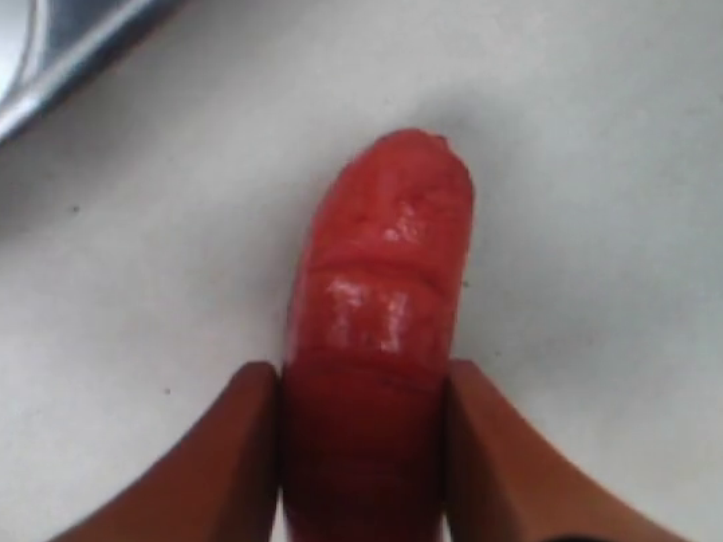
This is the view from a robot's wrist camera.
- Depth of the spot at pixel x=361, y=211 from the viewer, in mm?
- From where the picture was taken, the spot at pixel x=361, y=211 is about 105 mm away.
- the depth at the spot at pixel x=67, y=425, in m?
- Looking through the camera, the spot at pixel x=67, y=425 is about 0.132 m away.
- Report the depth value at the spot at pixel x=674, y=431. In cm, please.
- The spot at pixel x=674, y=431 appears at a camera distance of 14.9 cm.
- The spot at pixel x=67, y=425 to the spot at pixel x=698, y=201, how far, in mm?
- A string stretched from the spot at pixel x=67, y=425 to the spot at pixel x=698, y=201 would measure 134 mm.
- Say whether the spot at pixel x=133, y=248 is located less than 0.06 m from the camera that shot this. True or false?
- false
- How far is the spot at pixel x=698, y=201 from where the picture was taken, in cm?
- The camera sees the spot at pixel x=698, y=201 at a depth of 13.6 cm.
